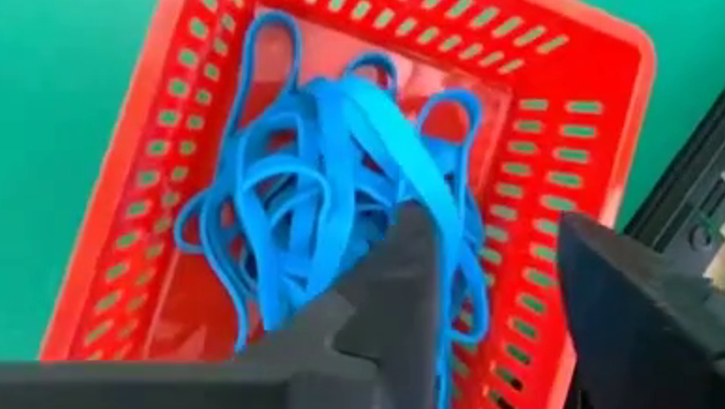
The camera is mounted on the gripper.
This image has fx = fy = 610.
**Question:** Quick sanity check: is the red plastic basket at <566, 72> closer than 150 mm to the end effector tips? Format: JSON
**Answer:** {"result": true}

